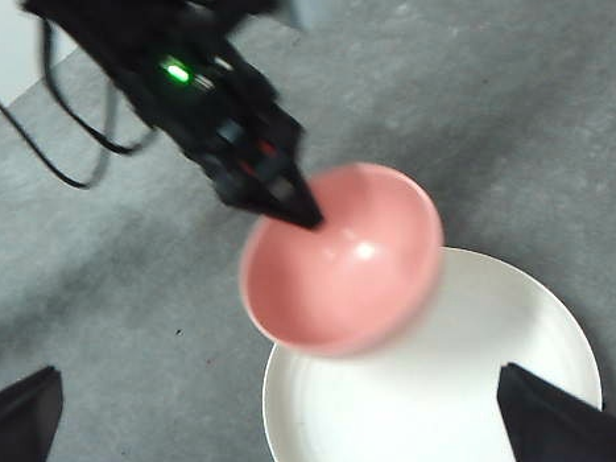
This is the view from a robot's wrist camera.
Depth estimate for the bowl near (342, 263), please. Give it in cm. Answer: 38.5 cm, roughly.
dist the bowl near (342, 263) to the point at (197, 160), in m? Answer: Just about 0.116 m.
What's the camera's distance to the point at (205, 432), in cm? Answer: I'd estimate 41.4 cm.
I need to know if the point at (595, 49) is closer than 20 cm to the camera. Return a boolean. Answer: false
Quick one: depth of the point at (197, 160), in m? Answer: That's 0.335 m.
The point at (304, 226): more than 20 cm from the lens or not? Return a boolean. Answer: true
